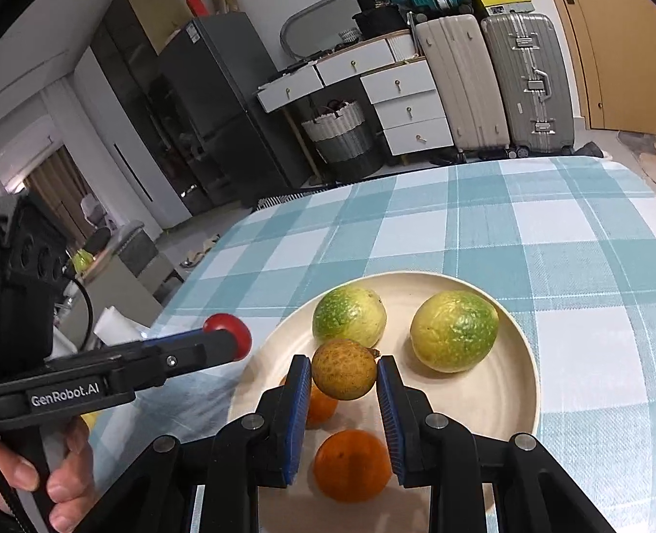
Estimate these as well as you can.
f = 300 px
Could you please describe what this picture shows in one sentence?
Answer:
A hand-held gripper labelled GenDAS AI reaches over a cream plate of green, brown and orange fruits on a blue-and-white checked tablecloth, with suitcases, white drawers and a dark refrigerator in the room behind.
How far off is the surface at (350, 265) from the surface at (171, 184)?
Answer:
around 296.9 centimetres
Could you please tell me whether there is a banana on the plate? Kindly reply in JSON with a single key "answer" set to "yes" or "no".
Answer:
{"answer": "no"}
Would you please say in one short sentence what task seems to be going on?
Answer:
A hand-held gripper seems to be picking up or placing a round brown fruit at a plate.
